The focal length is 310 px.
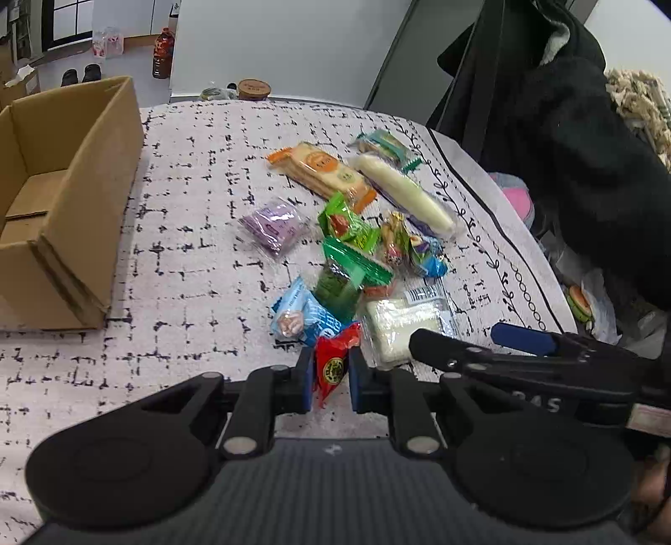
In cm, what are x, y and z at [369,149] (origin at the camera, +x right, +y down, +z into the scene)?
(4.4, -15.3, 34.4)

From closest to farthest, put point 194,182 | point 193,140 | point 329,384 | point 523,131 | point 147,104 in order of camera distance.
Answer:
1. point 329,384
2. point 194,182
3. point 193,140
4. point 523,131
5. point 147,104

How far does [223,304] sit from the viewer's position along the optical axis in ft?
0.690

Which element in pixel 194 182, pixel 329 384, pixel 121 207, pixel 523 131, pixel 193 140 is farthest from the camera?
pixel 523 131

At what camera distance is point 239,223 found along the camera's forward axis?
249 millimetres

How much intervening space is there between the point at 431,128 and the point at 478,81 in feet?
0.905

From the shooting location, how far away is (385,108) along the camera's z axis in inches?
49.36

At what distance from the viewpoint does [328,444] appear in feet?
0.200

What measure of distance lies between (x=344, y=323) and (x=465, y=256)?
159 millimetres

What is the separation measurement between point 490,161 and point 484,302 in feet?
0.757

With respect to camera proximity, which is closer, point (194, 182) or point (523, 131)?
point (194, 182)

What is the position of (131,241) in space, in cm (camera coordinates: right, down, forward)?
(-16.1, -3.0, 21.1)

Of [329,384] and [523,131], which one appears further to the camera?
[523,131]

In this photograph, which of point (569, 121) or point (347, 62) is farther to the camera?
point (347, 62)

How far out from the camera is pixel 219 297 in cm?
21.2

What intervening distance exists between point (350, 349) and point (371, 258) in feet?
0.340

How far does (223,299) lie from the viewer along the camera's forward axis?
0.697 feet

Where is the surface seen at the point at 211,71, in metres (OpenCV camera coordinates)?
(-0.501, -0.867, 1.021)

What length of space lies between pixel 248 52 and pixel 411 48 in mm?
676

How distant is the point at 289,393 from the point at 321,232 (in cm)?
19.3

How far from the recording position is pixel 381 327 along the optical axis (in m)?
0.223

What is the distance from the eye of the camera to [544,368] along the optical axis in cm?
10.6

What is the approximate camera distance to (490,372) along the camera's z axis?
0.112 metres
